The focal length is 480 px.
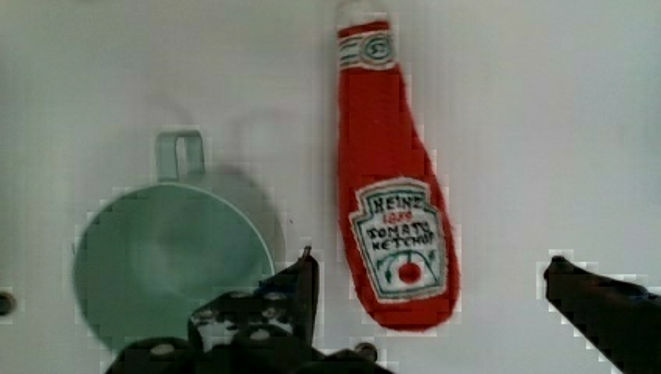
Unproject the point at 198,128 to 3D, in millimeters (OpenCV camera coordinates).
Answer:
(-96, -37, 331)

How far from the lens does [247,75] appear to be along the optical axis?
0.331m

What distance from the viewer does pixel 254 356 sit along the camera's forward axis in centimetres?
9.4

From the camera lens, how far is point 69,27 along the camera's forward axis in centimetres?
33.0

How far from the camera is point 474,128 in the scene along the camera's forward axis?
1.086 ft

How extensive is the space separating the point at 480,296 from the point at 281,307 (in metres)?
0.234

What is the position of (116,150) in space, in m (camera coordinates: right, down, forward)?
(-0.151, -0.021, 0.330)

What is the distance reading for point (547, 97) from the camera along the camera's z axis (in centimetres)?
32.9

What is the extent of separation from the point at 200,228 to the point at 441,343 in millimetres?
176

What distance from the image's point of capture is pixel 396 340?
315 millimetres

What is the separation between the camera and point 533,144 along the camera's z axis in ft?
1.083

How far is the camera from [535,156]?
0.330m

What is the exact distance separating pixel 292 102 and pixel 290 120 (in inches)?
0.51

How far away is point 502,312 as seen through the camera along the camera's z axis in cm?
31.7

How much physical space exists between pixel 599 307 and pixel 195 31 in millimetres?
292

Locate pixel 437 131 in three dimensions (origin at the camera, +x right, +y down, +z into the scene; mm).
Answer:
(68, -34, 330)

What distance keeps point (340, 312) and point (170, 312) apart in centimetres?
11.1

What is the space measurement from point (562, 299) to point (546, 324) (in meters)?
0.192
